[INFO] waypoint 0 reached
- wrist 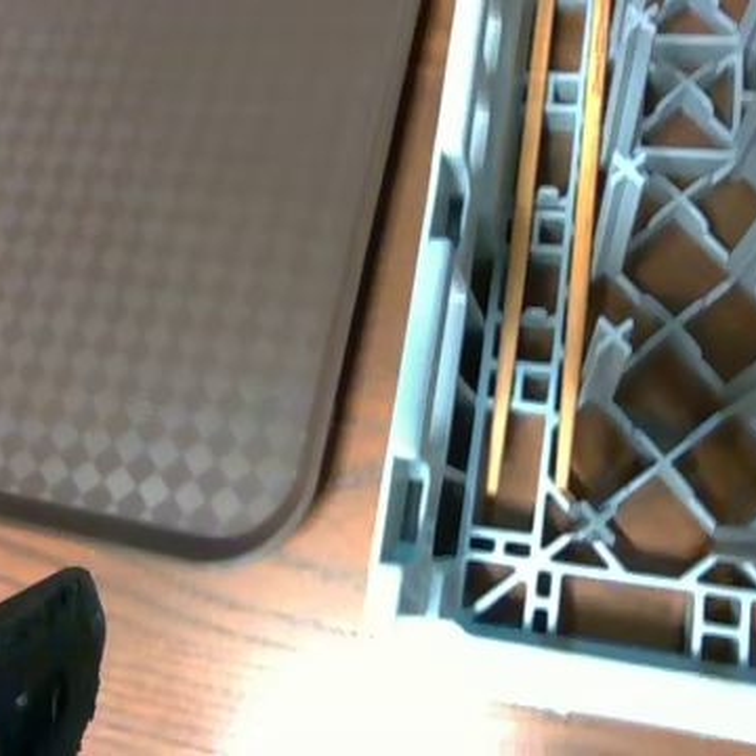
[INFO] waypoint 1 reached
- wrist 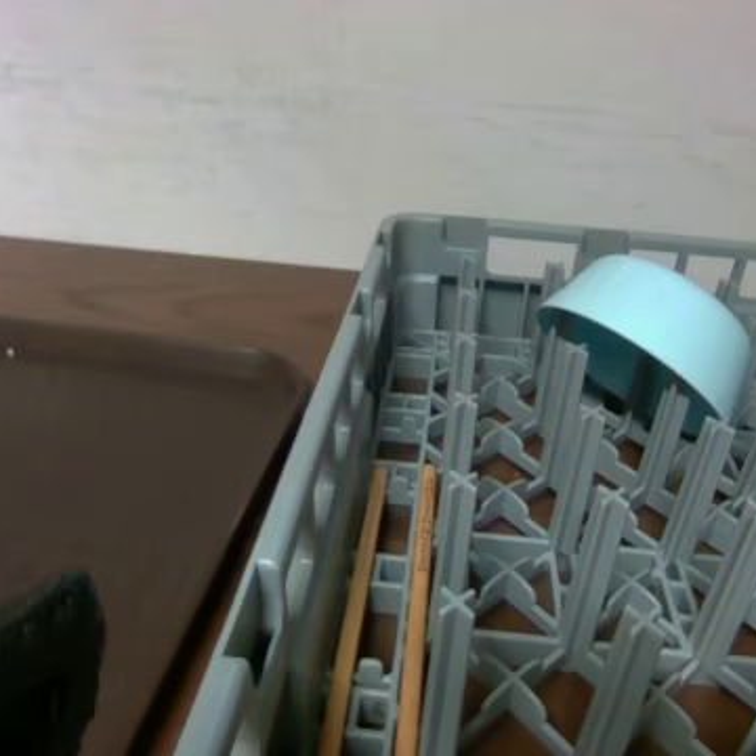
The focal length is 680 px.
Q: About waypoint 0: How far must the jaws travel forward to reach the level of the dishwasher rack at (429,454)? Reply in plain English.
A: I'd say 10.5 cm.
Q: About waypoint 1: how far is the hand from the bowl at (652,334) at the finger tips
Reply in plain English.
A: 26.1 cm away.
